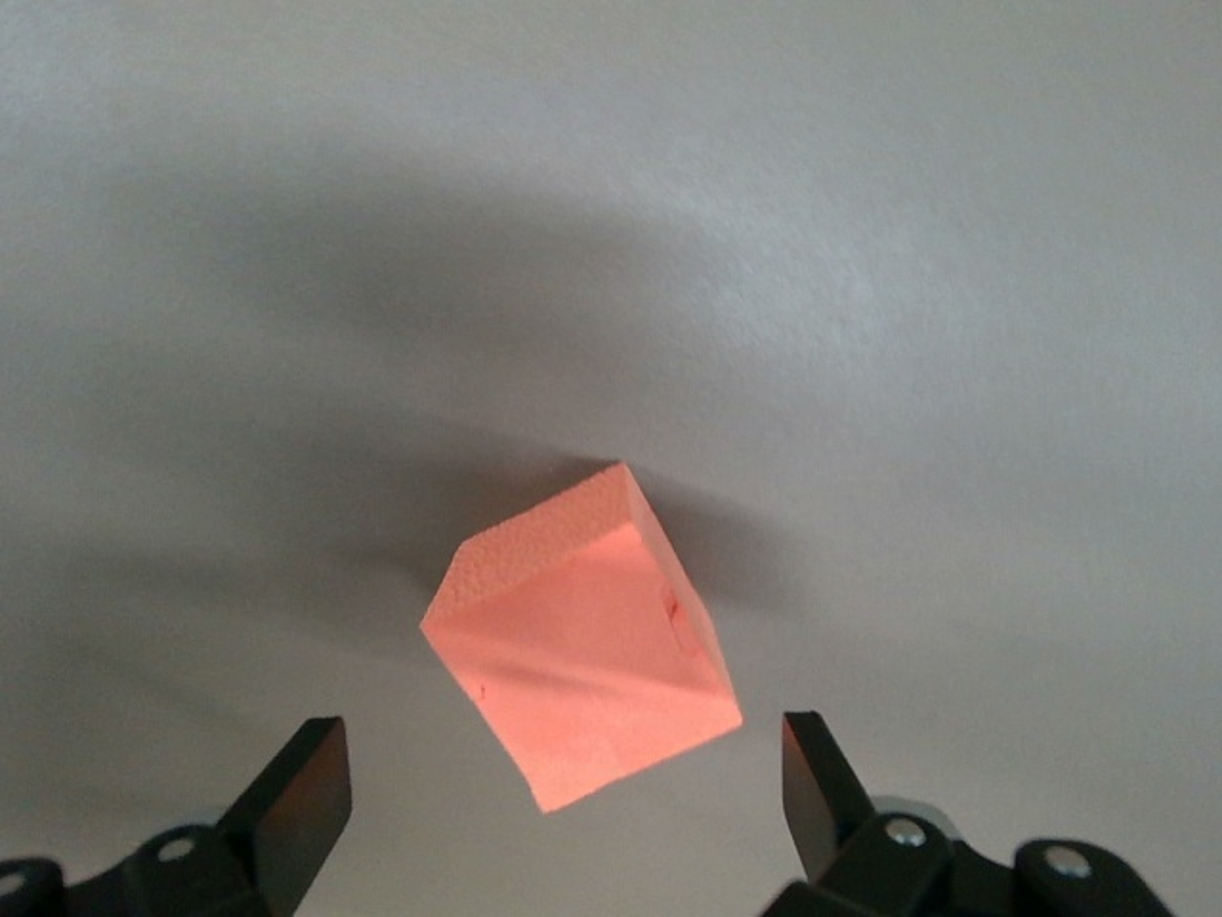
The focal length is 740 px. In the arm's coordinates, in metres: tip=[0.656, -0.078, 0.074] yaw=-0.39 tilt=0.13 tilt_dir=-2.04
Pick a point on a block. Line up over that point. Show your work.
Block: at (583, 640)
Where the gripper would land: (572, 678)
Error right in the image ~ 0.003 m
Error up in the image ~ 0.010 m
Image right, in the arm's axes = (cos(yaw), sin(yaw)) = (cos(-0.39), sin(-0.39)) = (0.925, -0.380)
Image up, in the arm's axes = (-sin(yaw), cos(yaw)) = (0.380, 0.925)
Move = error right * image right + error up * image up = 0.003 * (0.925, -0.380) + 0.010 * (0.380, 0.925) = (0.007, 0.008) m
Target = tip + move = (0.656, -0.078) + (0.007, 0.008) = (0.663, -0.070) m
Distance to move = sqrt(0.007**2 + 0.008**2) = 0.011 m
Lined up before moving (within 0.02 m)? 0.011 < 0.02, so yes
